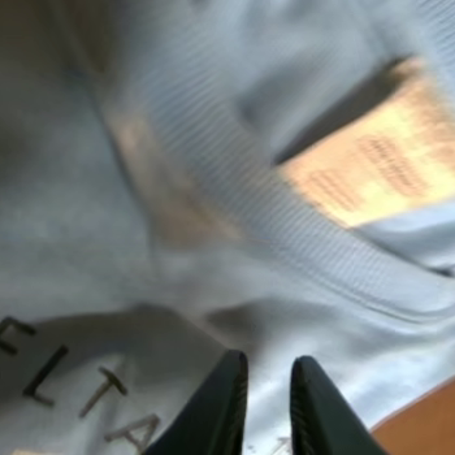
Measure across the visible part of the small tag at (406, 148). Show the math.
Physical span ≈ 5.0 cm
Endpoints: (329, 216), (449, 112)
Span in pixels = √((449 − 329)² + (216 − 112)²) = 159 px
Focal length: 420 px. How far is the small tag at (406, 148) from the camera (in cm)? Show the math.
Distance = focal length × physical span ÷ span in pixels = 420 × 5.0 ÷ 159 = 13.2 cm
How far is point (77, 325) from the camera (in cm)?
13.0
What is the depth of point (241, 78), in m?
0.11
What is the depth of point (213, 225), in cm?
12.8
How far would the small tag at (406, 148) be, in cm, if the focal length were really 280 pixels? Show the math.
Distance = focal length × physical span ÷ span in pixels = 280 × 5.0 ÷ 159 = 8.8 cm
